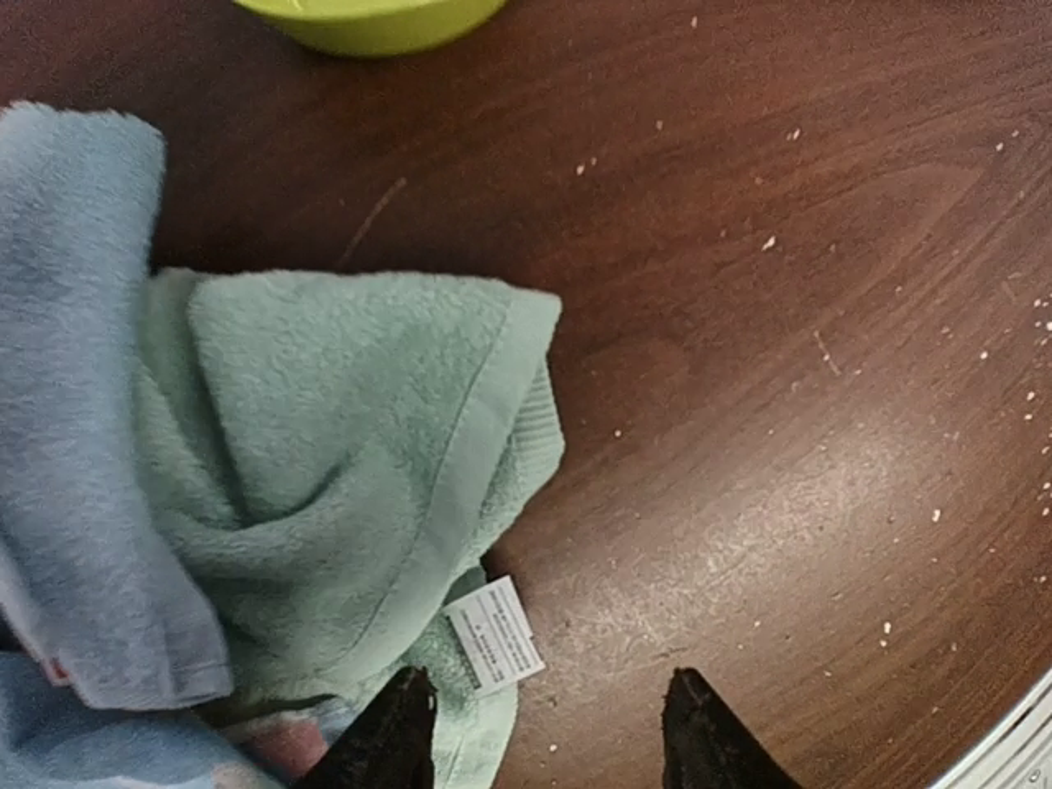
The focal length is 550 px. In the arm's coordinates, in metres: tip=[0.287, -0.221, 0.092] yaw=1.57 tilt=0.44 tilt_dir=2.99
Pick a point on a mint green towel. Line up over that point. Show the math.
Mint green towel: at (349, 431)
Going straight down, the gripper lands at: (526, 578)
Offset right in the picture ≈ -0.043 m
Offset up in the picture ≈ 0.048 m
Picture right, in the arm's axes = (cos(yaw), sin(yaw)) = (cos(1.57), sin(1.57)) = (0.001, 1.000)
Picture up, in the arm's axes = (-sin(yaw), cos(yaw)) = (-1.000, 0.001)
Move = offset right × picture right + offset up × picture up = -0.043 × (0.001, 1.000) + 0.048 × (-1.000, 0.001) = (-0.048, -0.043) m
Target = tip + move = (0.287, -0.221) + (-0.048, -0.043) = (0.239, -0.264) m
Distance to move = √((-0.048)² + (-0.043)²) = 0.064 m
Already lined up (within 0.02 m)? 0.064 ≥ 0.02, so no
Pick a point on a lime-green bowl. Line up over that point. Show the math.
Lime-green bowl: at (367, 28)
Going straight down, the gripper lands at: (526, 578)
Offset right in the picture ≈ -0.048 m
Offset up in the picture ≈ 0.160 m
Picture right, in the arm's axes = (cos(yaw), sin(yaw)) = (cos(1.57), sin(1.57)) = (0.001, 1.000)
Picture up, in the arm's axes = (-sin(yaw), cos(yaw)) = (-1.000, 0.001)
Move = offset right × picture right + offset up × picture up = -0.048 × (0.001, 1.000) + 0.160 × (-1.000, 0.001) = (-0.160, -0.048) m
Target = tip + move = (0.287, -0.221) + (-0.160, -0.048) = (0.127, -0.269) m
Distance to move = √((-0.160)² + (-0.048)²) = 0.167 m
Already lined up (within 0.02 m)? 0.167 ≥ 0.02, so no
